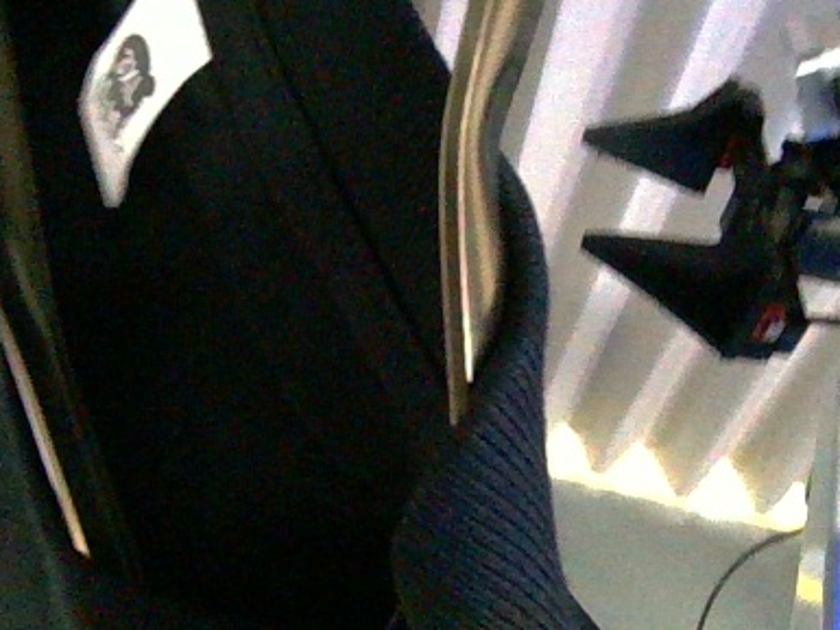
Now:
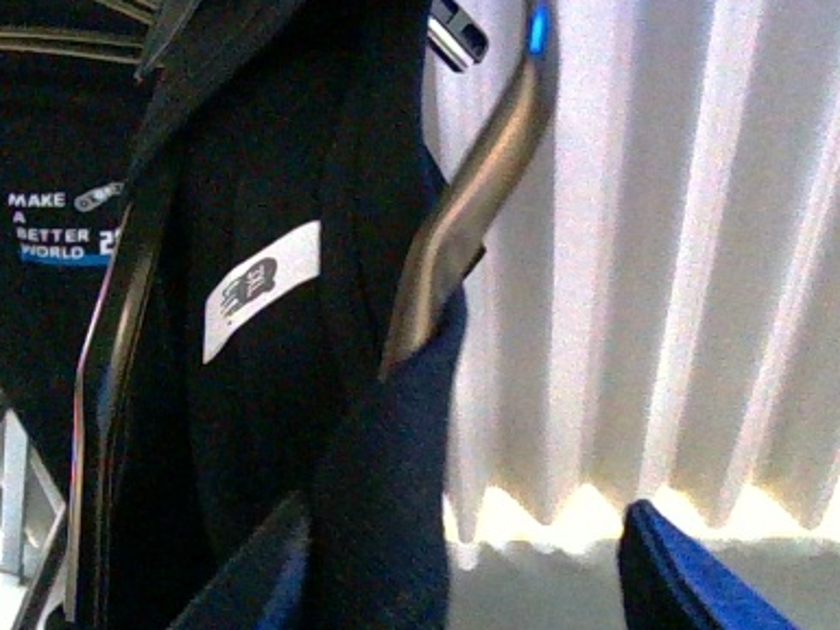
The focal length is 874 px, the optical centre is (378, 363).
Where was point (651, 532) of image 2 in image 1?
on the gripper
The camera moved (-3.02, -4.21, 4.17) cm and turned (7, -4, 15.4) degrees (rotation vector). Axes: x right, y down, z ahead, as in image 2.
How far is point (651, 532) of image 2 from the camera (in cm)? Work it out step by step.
In image 1: it moves with the camera, so can't triangulate
Depth ≈ 9.1 cm
